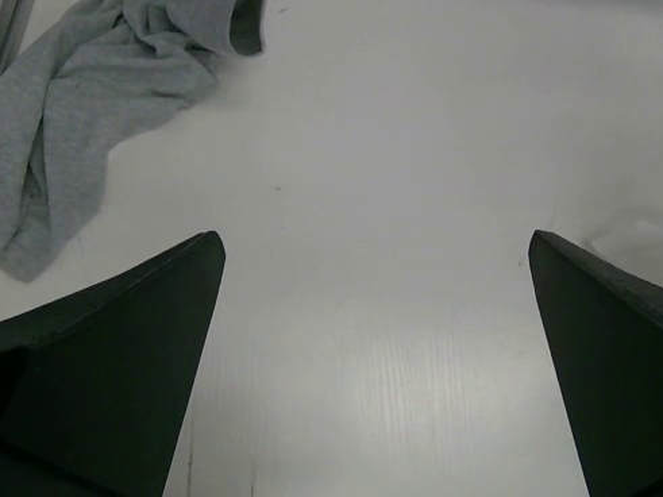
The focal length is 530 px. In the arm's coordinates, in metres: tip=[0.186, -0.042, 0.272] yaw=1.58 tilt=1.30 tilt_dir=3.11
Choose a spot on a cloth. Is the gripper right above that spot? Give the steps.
Cloth: pixel (130, 57)
Where the gripper would land: (321, 346)
Gap right in the picture ≈ -0.160 m
Gap up in the picture ≈ 0.207 m
Picture right, in the arm's axes = (cos(yaw), sin(yaw)) = (cos(1.58), sin(1.58)) = (-0.009, 1.000)
Picture up, in the arm's axes = (-sin(yaw), cos(yaw)) = (-1.000, -0.009)
Move = gap right × picture right + gap up × picture up = -0.160 × (-0.009, 1.000) + 0.207 × (-1.000, -0.009) = (-0.206, -0.162) m
Goal = tip + move = (0.186, -0.042) + (-0.206, -0.162) = (-0.020, -0.204) m
Distance to move = √((-0.206)² + (-0.162)²) = 0.262 m
Lined up (within 0.02 m)? 0.262 ≥ 0.02, so no
